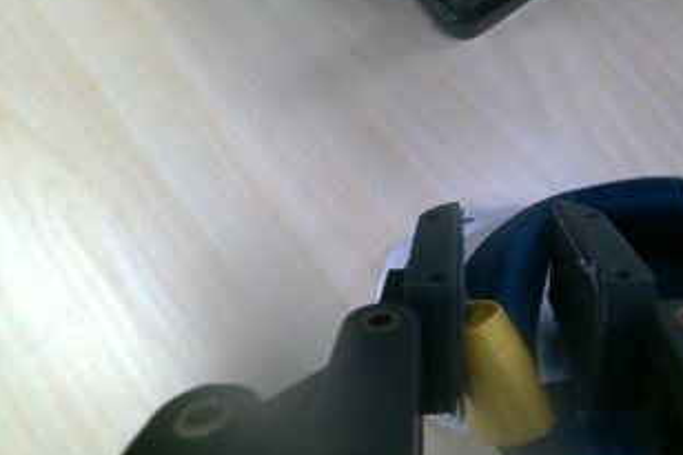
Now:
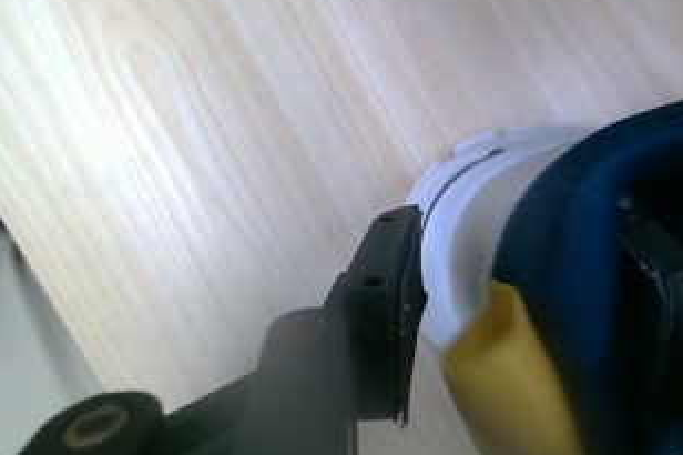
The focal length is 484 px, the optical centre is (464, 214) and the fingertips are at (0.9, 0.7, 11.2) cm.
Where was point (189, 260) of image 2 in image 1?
[128, 397]
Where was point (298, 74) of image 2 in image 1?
[221, 206]
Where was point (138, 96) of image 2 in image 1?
[74, 250]
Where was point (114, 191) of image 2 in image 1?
[51, 343]
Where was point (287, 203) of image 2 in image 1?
[219, 324]
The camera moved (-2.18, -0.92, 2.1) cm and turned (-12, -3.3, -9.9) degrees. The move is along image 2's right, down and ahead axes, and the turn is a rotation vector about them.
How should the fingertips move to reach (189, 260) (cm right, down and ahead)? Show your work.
In image 1: (128, 397)
Lens distortion: small
Without the rotation = (128, 397) rotated by (12, 3.3, 9.9) degrees = (165, 232)
Disparity in y = 232 - 260 = -28 px
Pixels from centre = 232 - 214 = 18 px
Depth = (focal length * move down - pixels from centre * move ahead) / disparity = (484 * (-0.92) - 18 * 2.1) / (-28) = (-445.28 - 37.8) / (-28) = -483.08 / (-28) = 17.3 cm
Right of the camera = (x - centre x) * depth / focal length = (189 - 464) * 17.3 / 484 = -9.8 cm
Down from the camera = (y - centre y) * depth / focal length = (260 - 214) * 17.3 / 484 = 1.6 cm
Offset = (right, down, depth) - fingertips = (-9.8, 1.6, 17.3) - (0.9, 0.7, 11.2) = (-10.7, 0.9, 6.1) cm
Between the fingers? no
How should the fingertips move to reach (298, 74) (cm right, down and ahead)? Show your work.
In image 1: (221, 206)
Lens distortion: small
Without the rotation = (221, 206) rotated by (12, 3.3, 9.9) degrees = (261, 65)
Disparity in x = 261 - 298 = -37 px
Pixels from centre = 261 - 464 = -203 px
Depth = (focal length * move right - pixels from centre * move ahead) / disparity = (484 * (-2.18) - (-203) * 2.1) / (-37) = (-1055.12 - (-426.3)) / (-37) = -628.82 / (-37) = 17.0 cm
Right of the camera = (x - centre x) * depth / focal length = (298 - 464) * 17.0 / 484 = -5.8 cm
Down from the camera = (y - centre y) * depth / focal length = (74 - 214) * 17.0 / 484 = -4.9 cm
Offset = (right, down, depth) - fingertips = (-5.8, -4.9, 17.0) - (0.9, 0.7, 11.2) = (-6.7, -5.6, 5.8) cm
Between the fingers? no
